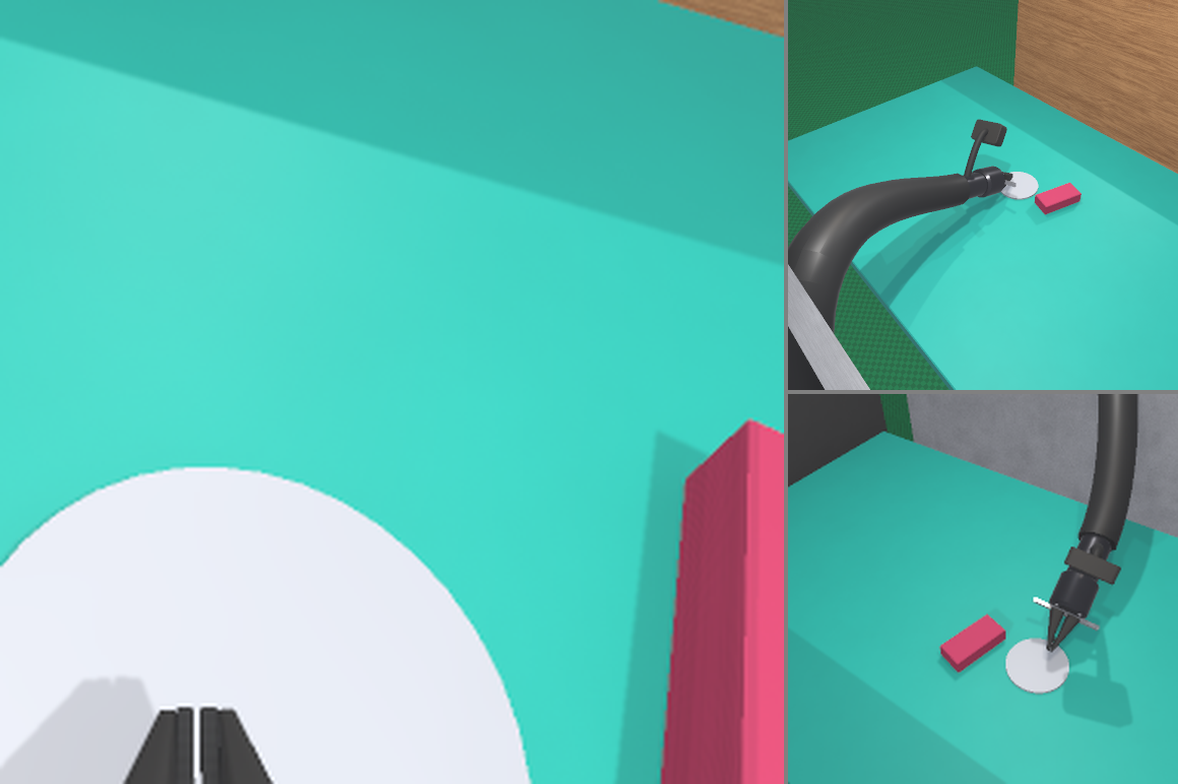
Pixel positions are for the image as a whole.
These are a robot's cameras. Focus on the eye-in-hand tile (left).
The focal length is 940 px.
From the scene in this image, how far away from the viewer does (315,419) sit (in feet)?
0.65

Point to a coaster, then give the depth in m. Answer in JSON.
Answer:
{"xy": [308, 683], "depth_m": 0.160}

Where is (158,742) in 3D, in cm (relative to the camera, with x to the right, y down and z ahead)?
(-2.7, 4.0, 11.1)

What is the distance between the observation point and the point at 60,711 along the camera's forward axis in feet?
0.47

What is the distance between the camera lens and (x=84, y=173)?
216 millimetres

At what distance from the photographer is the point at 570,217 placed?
0.892ft

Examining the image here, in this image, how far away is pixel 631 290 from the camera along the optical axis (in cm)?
26.0

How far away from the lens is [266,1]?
0.29 metres

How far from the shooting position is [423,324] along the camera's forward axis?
22.5cm

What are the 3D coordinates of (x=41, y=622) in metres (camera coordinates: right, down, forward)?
(-0.055, 0.036, 0.148)

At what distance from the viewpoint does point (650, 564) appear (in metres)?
0.21
